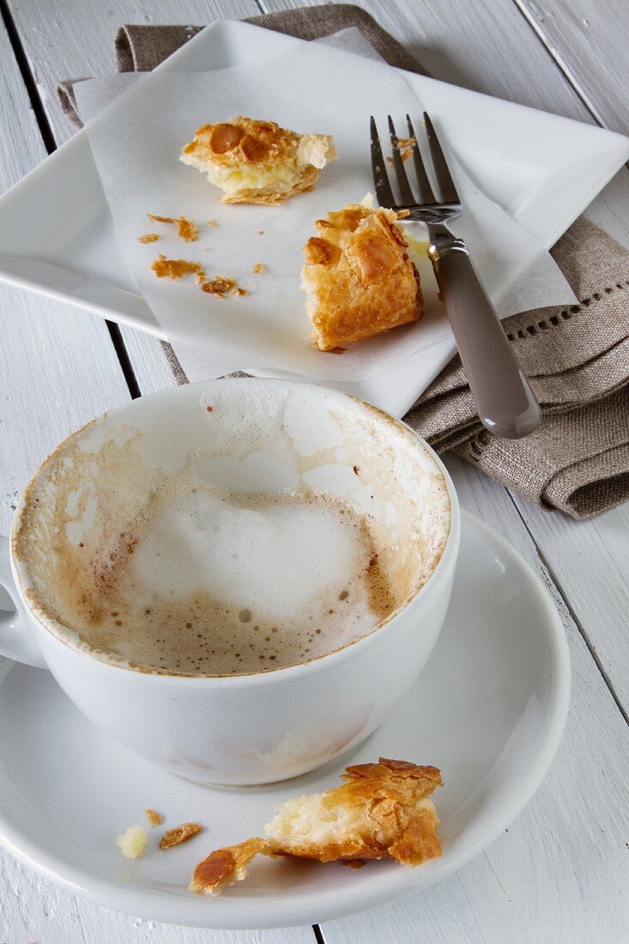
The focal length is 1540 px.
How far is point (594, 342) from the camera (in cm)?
54.5
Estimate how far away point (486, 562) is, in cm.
42.9
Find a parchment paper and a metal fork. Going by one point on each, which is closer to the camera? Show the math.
Parchment paper: at (239, 243), depth ≈ 62.2 cm
Metal fork: at (459, 287), depth ≈ 55.0 cm
Compare the depths: 55.0 < 62.2
Closer: metal fork
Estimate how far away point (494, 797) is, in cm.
37.2
